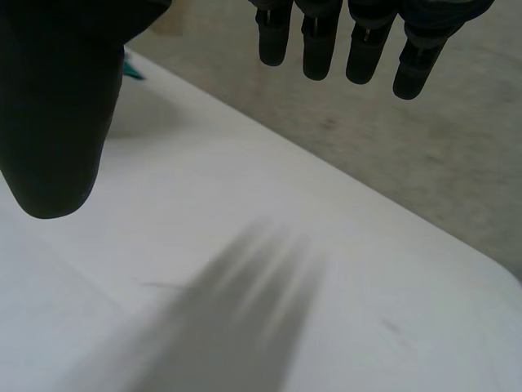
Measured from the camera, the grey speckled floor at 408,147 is 0.612 m away.
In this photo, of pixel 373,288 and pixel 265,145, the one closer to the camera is pixel 373,288.
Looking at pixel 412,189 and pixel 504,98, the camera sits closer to pixel 504,98.
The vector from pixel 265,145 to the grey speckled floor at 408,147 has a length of 0.273 m.
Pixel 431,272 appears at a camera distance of 0.448 m.
